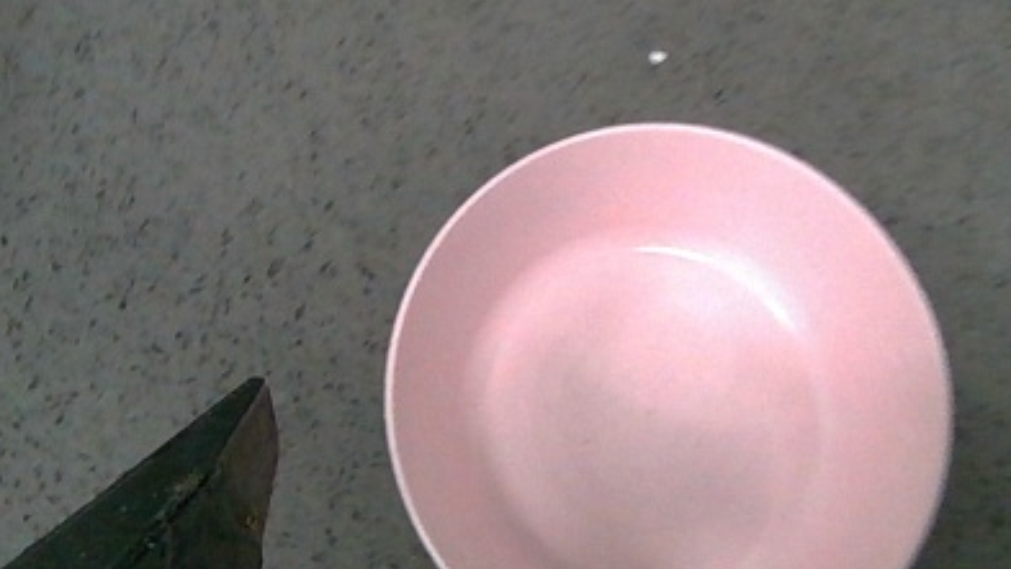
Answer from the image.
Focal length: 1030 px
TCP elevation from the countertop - 161mm
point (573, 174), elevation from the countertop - 35mm
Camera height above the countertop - 263mm
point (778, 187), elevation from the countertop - 36mm
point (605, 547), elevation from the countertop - 0mm
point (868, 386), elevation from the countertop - 18mm
